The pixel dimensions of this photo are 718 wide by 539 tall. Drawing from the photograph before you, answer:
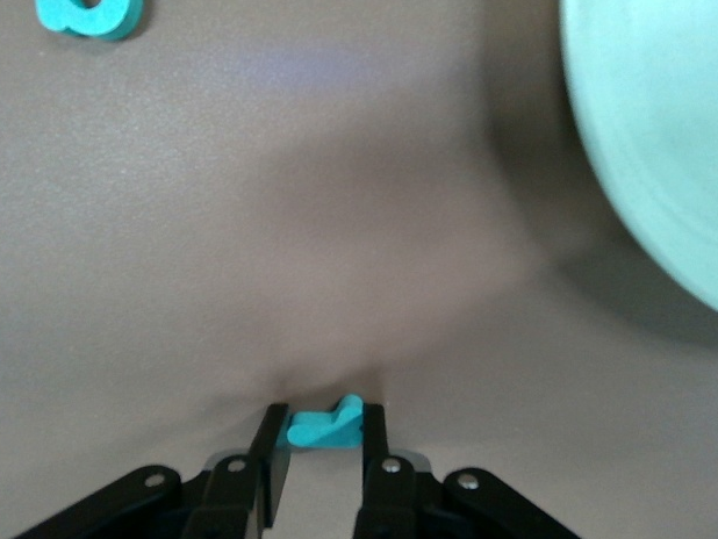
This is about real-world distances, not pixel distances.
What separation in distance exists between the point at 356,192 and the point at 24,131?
0.099 metres

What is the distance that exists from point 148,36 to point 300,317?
0.304 ft

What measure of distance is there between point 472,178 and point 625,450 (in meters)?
0.113

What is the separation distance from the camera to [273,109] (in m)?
0.129

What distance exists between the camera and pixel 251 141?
0.132 metres

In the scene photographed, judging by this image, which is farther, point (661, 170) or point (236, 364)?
point (236, 364)

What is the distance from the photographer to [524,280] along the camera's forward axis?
14.3 cm

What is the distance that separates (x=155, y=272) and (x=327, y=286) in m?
0.055

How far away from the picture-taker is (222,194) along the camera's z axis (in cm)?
13.6

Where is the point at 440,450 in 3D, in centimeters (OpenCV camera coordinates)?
(2.9, 6.4, 15.9)

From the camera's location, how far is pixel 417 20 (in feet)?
0.405

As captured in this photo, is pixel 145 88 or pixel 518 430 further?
pixel 518 430

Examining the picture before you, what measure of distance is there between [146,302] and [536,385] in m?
0.132

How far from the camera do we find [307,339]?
14.8 centimetres

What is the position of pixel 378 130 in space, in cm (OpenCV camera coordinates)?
(0.6, -4.0, 13.1)

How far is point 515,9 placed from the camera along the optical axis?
0.122 m

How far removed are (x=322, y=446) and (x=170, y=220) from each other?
8.8cm

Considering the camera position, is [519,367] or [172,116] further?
[519,367]

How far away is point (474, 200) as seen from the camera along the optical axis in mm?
136

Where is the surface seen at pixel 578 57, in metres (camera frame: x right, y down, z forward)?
(0.050, -0.048, 0.102)

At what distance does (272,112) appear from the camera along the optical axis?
130mm
